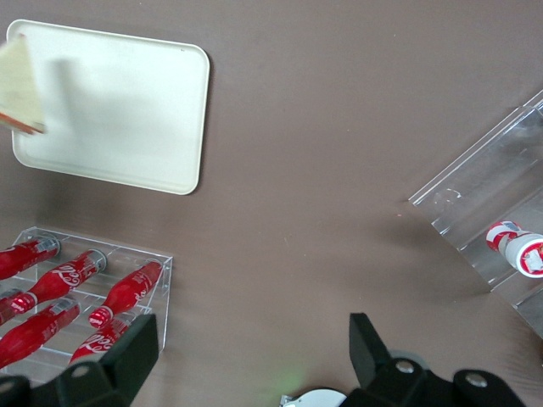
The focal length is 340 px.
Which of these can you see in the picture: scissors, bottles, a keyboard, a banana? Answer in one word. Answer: Bottles
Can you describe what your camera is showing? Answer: A grey-brown surface holds a white tray with a sandwich-like wedge over its edge, a clear bin of red bottles, and another clear bin with a red and white container, with black gripper fingers at the bottom.
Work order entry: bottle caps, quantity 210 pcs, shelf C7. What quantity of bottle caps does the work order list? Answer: The work order lists 210 pcs of bottle caps.
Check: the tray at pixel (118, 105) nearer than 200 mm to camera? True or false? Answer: False
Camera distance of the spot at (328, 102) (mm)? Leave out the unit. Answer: 561
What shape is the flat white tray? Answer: Rectangle with rounded corners
